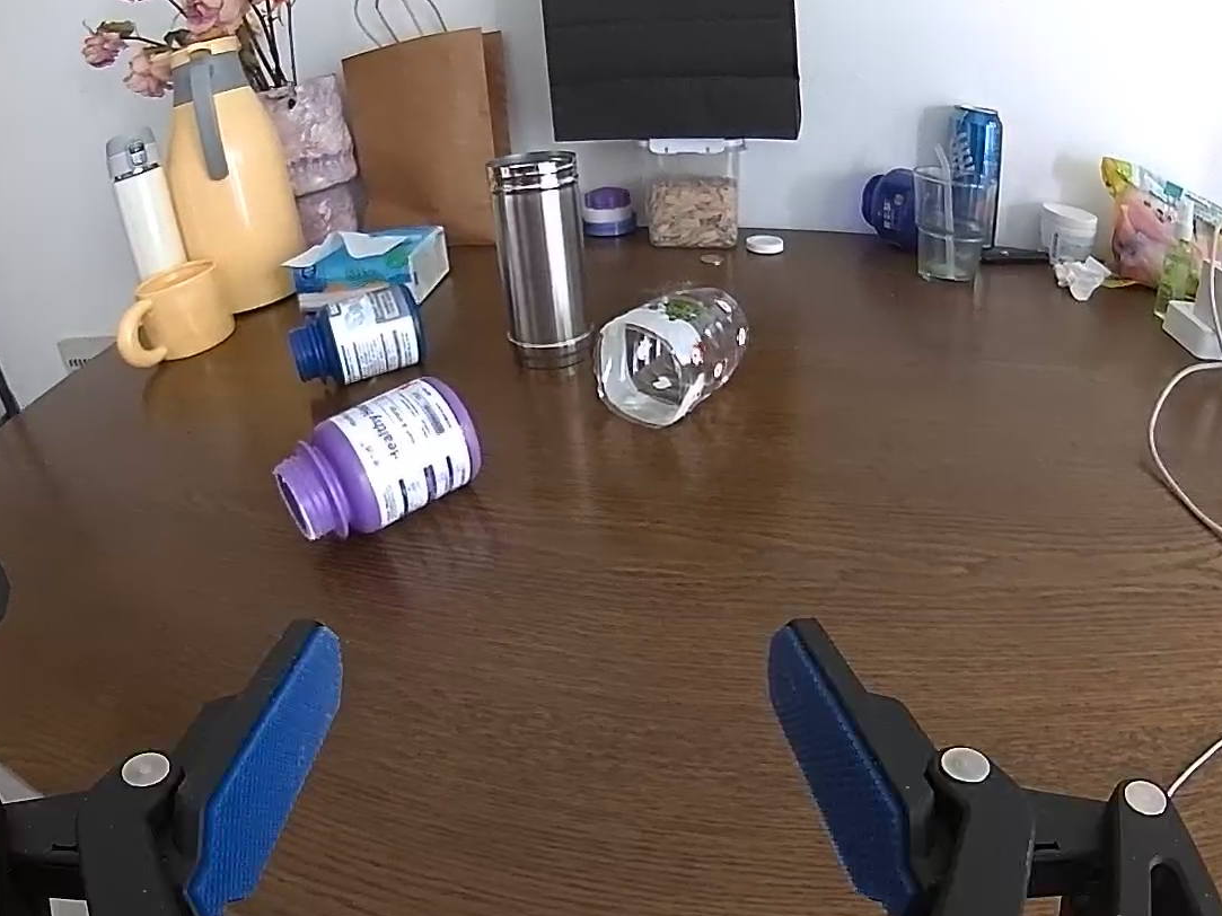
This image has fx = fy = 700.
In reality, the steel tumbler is 0.059 m wide.
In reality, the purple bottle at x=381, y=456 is 0.062 m wide.
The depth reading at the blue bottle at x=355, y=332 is 0.480 m.
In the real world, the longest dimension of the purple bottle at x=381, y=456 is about 0.105 m.
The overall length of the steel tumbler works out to 0.152 m.
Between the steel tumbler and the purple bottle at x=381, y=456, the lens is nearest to the purple bottle.
